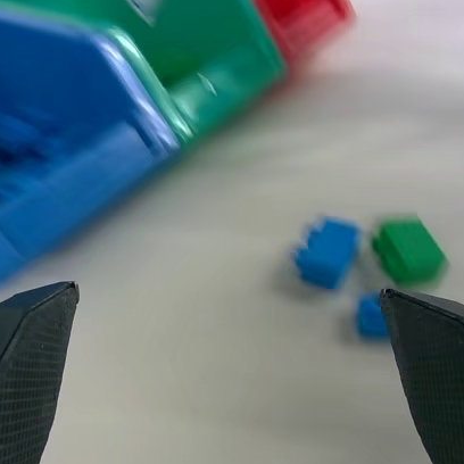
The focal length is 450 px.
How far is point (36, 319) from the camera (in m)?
0.077
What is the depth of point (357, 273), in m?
0.207
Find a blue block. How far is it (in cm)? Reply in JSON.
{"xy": [324, 262], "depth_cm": 20.5}
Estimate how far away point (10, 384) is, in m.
0.067
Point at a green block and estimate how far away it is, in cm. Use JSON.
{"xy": [412, 258], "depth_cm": 19.7}
